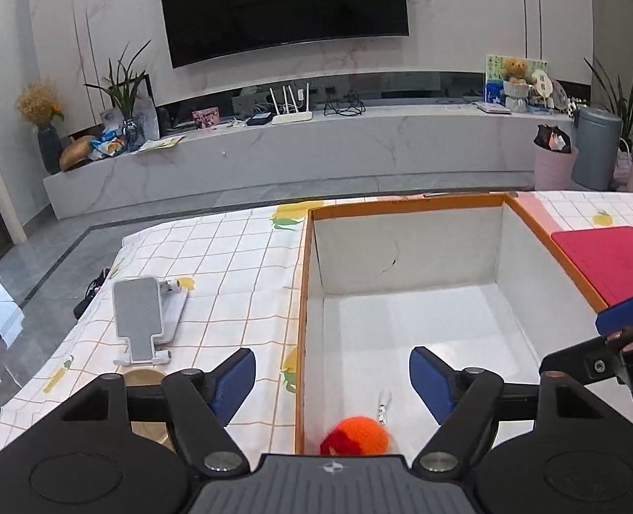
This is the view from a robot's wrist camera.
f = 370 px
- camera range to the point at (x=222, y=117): 1.89 meters
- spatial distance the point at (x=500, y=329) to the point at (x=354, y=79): 1.72 meters
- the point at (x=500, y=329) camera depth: 0.34 meters
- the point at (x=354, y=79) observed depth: 1.74 meters
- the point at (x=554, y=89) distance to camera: 1.57 meters
